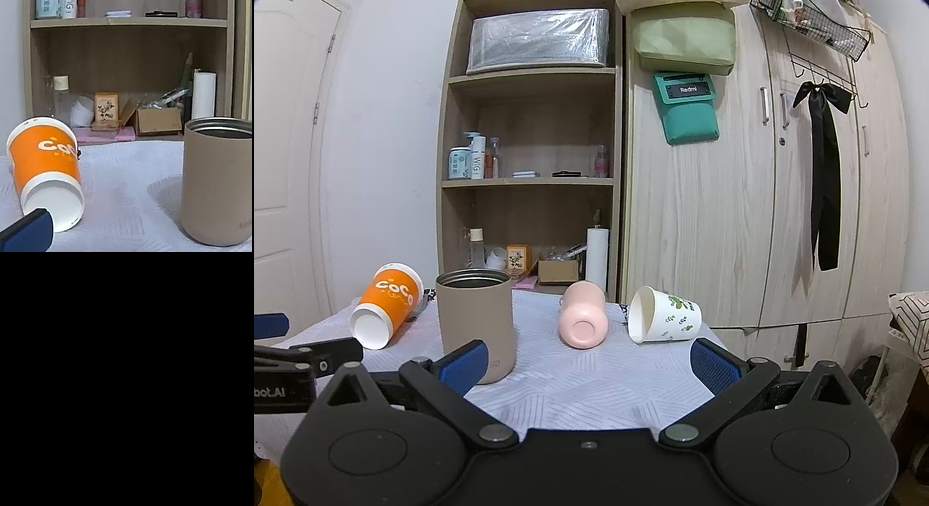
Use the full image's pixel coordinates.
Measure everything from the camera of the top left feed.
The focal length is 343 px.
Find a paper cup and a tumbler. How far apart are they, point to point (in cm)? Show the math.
Paper cup: at (45, 166), depth ≈ 31.1 cm
Tumbler: at (222, 182), depth ≈ 27.4 cm
Gap in the image plane ≈ 15.9 cm
Depth gap = 31.1 - 27.4 = 3.7 cm
Total distance = sqrt(gap in the image plane^2 + depth gap^2) = sqrt(15.9^2 + 3.7^2) = 16.3 cm
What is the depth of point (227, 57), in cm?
80.4
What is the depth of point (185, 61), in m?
1.05
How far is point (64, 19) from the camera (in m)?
0.73
